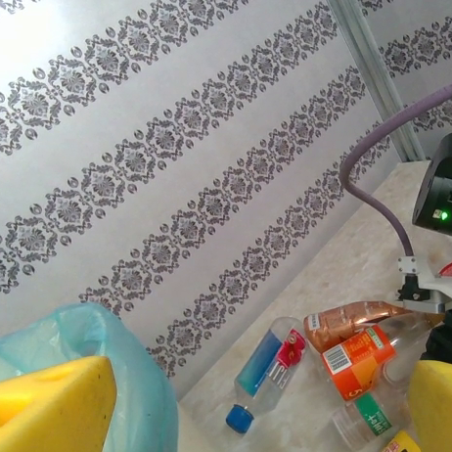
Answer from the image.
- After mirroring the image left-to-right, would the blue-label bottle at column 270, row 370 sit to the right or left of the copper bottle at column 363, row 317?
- Right
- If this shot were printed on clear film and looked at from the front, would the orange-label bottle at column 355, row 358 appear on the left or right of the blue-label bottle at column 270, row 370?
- Right
